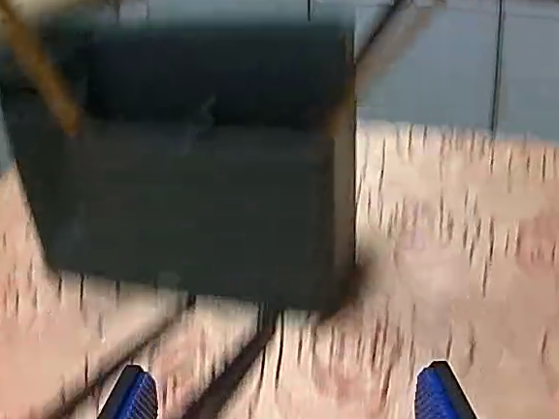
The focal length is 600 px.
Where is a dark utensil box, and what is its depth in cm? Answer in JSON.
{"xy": [207, 177], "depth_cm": 31.3}
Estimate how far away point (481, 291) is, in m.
0.36
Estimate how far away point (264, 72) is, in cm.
31.8
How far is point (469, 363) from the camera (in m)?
0.31
